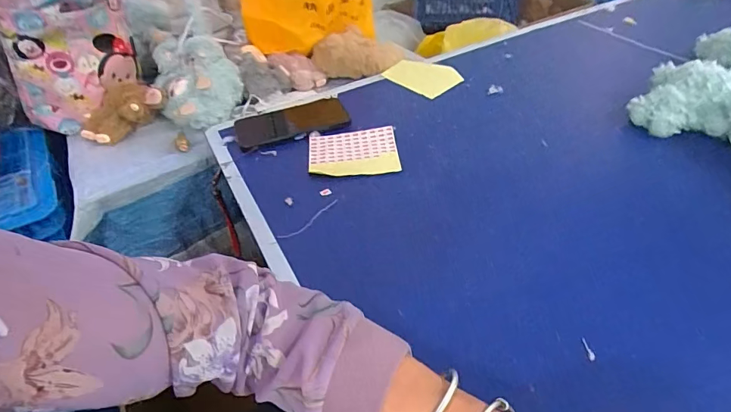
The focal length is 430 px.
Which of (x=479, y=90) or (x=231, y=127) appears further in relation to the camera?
(x=479, y=90)

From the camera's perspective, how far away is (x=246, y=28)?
79.6 cm

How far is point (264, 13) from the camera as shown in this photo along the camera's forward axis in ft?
2.442

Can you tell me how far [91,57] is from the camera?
0.658m

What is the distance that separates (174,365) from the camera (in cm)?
27.4

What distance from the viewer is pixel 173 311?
27.4 centimetres

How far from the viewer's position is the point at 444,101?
67.3cm

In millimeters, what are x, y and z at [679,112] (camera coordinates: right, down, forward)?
(405, -120, 552)

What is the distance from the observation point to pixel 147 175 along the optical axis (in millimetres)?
607

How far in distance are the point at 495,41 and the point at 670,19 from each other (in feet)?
1.254

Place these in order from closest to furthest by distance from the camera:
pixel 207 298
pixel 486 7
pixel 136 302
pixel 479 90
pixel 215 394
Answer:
pixel 136 302 < pixel 207 298 < pixel 215 394 < pixel 479 90 < pixel 486 7

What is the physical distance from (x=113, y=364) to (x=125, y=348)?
0.010m

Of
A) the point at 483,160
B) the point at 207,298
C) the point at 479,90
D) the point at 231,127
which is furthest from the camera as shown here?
the point at 479,90

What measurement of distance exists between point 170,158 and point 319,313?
43.2 cm

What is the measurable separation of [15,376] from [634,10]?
1.116 m

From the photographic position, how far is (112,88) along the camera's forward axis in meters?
0.687

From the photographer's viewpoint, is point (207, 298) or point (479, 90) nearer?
point (207, 298)

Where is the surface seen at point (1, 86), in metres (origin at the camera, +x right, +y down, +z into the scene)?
(-0.571, -0.187, 0.673)

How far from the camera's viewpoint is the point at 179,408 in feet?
1.635

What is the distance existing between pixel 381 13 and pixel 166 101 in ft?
3.221

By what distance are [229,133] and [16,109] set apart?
1.217ft

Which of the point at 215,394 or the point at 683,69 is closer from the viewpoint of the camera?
the point at 215,394

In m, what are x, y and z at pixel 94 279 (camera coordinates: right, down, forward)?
(-0.155, 0.042, 0.246)
